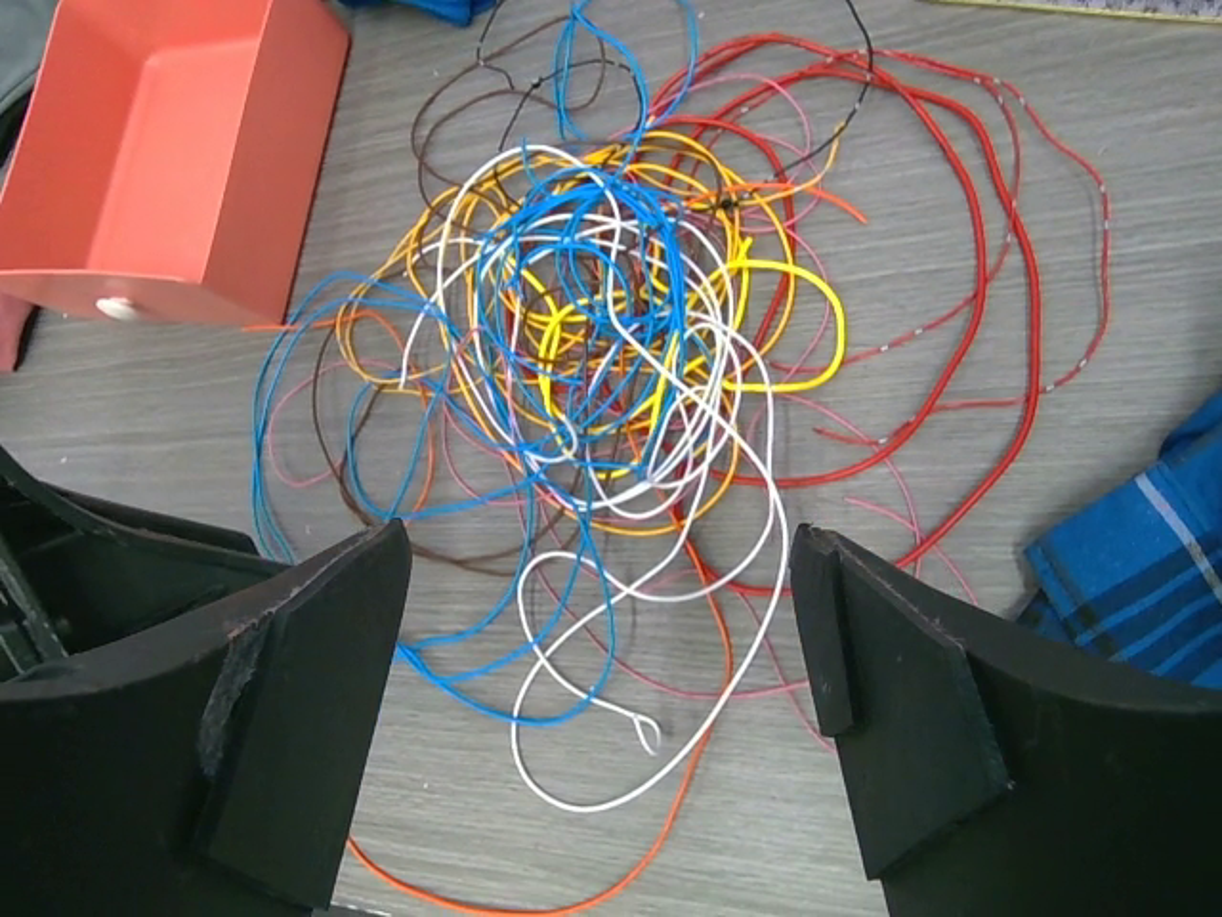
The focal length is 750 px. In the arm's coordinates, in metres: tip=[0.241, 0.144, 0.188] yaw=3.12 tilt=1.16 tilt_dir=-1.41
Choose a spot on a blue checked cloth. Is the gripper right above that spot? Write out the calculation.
Blue checked cloth: at (1131, 568)
Where the gripper would land: (762, 599)
Error right in the image ≈ 0.124 m
Error up in the image ≈ 0.007 m
Image right, in the arm's axes = (cos(yaw), sin(yaw)) = (cos(3.12), sin(3.12)) = (-1.000, 0.022)
Image up, in the arm's axes = (-sin(yaw), cos(yaw)) = (-0.022, -1.000)
Move = error right × image right + error up × image up = 0.124 × (-1.000, 0.022) + 0.007 × (-0.022, -1.000) = (-0.124, -0.004) m
Goal = tip + move = (0.241, 0.144) + (-0.124, -0.004) = (0.117, 0.140) m
Distance to move = √((-0.124)² + (-0.004)²) = 0.124 m
Lined up (within 0.02 m)? 0.124 ≥ 0.02, so no
